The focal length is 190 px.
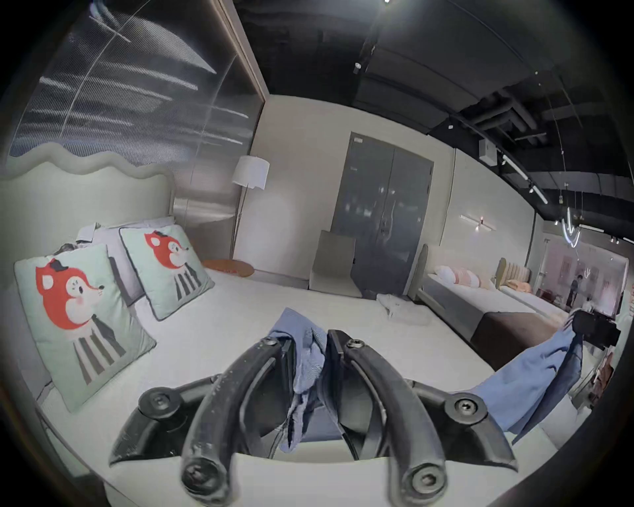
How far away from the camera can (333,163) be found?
2.461 metres

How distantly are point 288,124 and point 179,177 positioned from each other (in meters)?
1.870

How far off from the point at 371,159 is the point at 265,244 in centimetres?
197.8

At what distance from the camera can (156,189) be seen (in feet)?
2.775

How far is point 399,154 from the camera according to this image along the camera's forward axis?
96.15 inches

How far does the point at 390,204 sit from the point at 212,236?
7.991 ft

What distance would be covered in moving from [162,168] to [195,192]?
0.570 m

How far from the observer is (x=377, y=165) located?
8.147ft

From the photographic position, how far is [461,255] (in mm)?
2633

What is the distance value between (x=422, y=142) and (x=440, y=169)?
1.734 ft

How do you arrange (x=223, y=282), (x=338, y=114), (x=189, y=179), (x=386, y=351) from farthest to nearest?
(x=338, y=114), (x=189, y=179), (x=223, y=282), (x=386, y=351)

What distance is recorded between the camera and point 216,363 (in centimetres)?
45.3

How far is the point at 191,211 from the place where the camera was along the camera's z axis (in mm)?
1424

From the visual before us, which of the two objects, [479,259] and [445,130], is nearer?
[445,130]

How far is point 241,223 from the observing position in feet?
8.338

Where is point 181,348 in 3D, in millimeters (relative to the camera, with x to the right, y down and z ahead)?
(-439, 308, 450)

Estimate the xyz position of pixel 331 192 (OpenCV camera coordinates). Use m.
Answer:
(0.191, -0.852, 2.546)

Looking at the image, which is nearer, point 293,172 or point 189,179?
point 189,179

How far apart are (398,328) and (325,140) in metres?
2.528

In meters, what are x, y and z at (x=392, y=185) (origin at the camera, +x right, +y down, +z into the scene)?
(1.114, -1.014, 2.548)

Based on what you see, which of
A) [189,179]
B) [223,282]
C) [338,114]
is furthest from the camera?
[338,114]

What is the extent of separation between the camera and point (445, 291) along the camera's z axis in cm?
205.8

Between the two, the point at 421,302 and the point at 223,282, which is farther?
the point at 421,302
